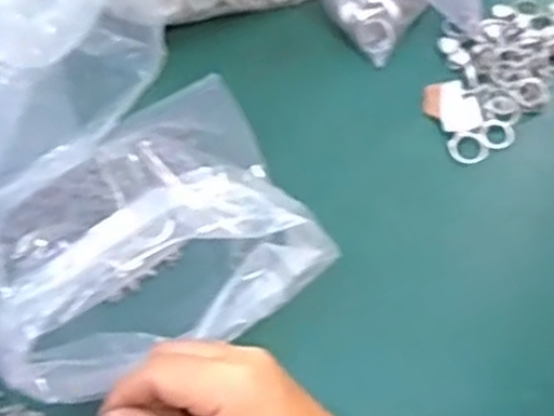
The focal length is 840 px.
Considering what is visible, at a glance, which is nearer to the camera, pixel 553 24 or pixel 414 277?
pixel 414 277

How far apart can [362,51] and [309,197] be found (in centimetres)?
12.4

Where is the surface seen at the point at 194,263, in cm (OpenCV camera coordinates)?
(-4.8, 3.2, 49.5)

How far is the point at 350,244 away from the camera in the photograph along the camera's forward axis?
1.629 feet

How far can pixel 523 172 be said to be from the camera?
0.513m

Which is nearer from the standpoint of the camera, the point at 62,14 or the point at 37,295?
the point at 37,295

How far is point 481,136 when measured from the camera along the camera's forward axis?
20.78 inches

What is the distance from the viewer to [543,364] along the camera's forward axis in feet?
1.458

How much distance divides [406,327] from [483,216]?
8.5cm

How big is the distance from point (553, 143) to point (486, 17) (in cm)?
11.2

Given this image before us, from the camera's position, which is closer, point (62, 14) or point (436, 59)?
point (62, 14)

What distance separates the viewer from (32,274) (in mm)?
386

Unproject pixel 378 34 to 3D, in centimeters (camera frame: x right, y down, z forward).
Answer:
(6.9, -11.8, 57.2)

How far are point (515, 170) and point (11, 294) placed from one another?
0.303 metres

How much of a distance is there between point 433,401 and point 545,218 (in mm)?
131

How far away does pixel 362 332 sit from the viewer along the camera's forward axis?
1.536 ft

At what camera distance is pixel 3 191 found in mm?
496

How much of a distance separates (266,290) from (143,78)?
0.487 feet

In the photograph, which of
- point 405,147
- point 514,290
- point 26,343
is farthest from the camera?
point 405,147

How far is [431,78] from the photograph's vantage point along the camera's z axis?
560 millimetres

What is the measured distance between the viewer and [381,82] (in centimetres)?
56.6

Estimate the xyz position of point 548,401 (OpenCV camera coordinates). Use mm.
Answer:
(139, 99, 431)

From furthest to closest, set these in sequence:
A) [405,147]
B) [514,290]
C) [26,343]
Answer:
[405,147]
[514,290]
[26,343]
